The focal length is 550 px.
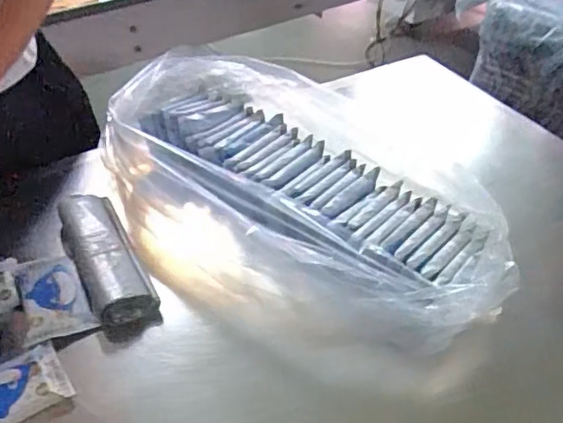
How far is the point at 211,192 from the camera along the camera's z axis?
74.7 cm

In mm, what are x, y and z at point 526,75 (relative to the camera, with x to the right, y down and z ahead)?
(545, -302, 1230)

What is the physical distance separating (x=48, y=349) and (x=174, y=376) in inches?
6.04

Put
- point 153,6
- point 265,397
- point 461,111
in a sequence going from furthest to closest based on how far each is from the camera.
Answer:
1. point 153,6
2. point 461,111
3. point 265,397

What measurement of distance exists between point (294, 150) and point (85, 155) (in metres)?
0.385

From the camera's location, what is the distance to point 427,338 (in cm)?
63.8

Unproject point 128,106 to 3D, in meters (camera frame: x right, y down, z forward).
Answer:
(-0.240, -0.165, 0.862)

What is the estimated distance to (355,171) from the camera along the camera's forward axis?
0.780 meters

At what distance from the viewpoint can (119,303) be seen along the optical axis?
2.188ft

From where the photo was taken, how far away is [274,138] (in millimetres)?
842

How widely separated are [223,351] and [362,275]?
0.190 metres

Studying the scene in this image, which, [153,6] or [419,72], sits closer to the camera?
[419,72]

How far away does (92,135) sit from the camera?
0.950m

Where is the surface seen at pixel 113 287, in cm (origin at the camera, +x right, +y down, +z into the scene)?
(-20.8, 9.4, 68.1)

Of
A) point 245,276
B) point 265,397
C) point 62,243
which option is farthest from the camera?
point 62,243

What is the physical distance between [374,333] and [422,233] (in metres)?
0.139

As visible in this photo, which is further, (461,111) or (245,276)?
(461,111)

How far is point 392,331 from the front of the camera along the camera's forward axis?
64.7 centimetres

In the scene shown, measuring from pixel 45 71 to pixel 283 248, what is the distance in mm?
478

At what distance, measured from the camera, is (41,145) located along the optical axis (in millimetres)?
953

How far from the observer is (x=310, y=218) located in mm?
683

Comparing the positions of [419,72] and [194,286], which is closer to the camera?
[194,286]

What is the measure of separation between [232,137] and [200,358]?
34.5 centimetres
